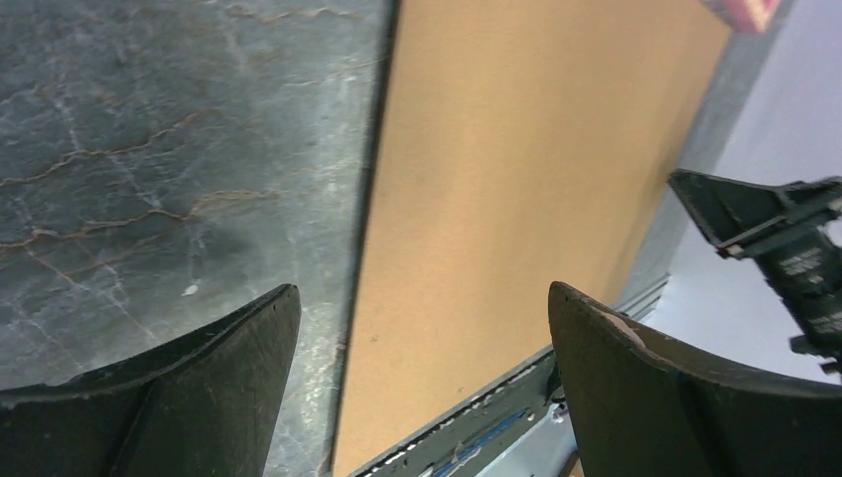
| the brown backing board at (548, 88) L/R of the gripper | Right. |
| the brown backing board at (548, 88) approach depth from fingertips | 5.1in. |
